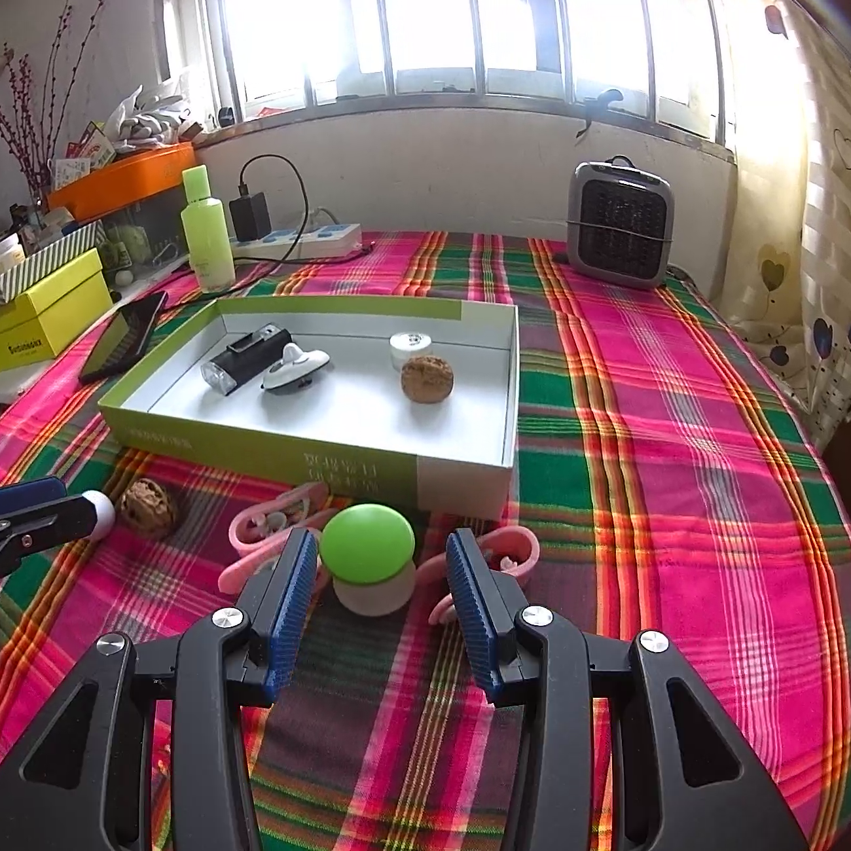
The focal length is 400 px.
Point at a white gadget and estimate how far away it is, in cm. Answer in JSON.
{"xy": [294, 368], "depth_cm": 23.4}
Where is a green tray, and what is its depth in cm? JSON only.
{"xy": [276, 451], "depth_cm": 17.8}
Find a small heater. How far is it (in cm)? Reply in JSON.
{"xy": [621, 225], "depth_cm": 31.4}
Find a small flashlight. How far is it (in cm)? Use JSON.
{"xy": [243, 364], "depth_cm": 25.9}
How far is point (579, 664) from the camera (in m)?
0.061
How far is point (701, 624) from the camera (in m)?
0.115
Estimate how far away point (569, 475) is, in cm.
18.4
